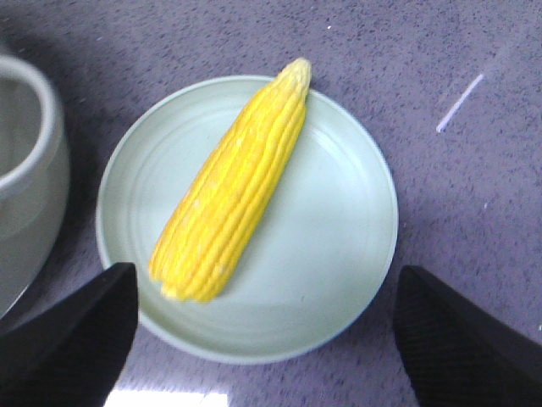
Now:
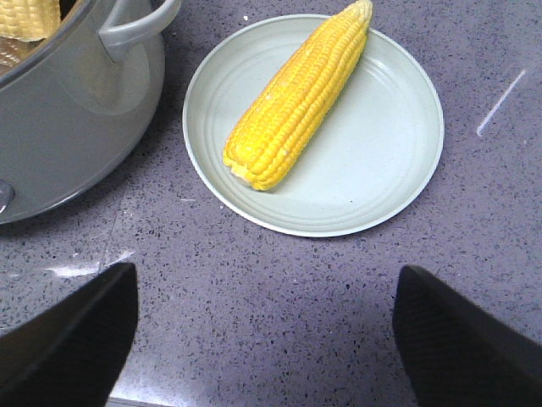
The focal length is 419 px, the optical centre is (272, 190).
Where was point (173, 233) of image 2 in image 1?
hidden
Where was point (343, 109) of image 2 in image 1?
[286, 187]
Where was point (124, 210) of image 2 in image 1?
hidden
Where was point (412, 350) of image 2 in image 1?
on the gripper
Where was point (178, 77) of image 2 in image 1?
[93, 156]
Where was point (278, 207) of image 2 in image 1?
[219, 320]
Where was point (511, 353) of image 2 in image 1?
on the gripper
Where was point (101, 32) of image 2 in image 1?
out of view
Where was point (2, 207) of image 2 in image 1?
out of view
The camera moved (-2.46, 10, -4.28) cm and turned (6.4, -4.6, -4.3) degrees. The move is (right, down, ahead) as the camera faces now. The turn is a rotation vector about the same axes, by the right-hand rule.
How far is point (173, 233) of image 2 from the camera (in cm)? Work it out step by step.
Same point in image 1: hidden, so can't triangulate
Depth ≈ 30.9 cm
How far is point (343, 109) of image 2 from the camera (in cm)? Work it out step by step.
Same point in image 1: (286, 187)
Lens distortion: small
With the camera's turn undone = (286, 187) rotated by (-6.4, 4.6, 4.3) degrees = (318, 236)
Shift in y = 236 - 109 = 127 px
Pixels from centre = 236 - 190 = 46 px
Depth = (focal length · move down - pixels from centre · move ahead) / shift = (419 · 10 - 46 · (-4.28)) / 127 = (4190 - (-196.88)) / 127 = 4386.88 / 127 = 34.5 cm
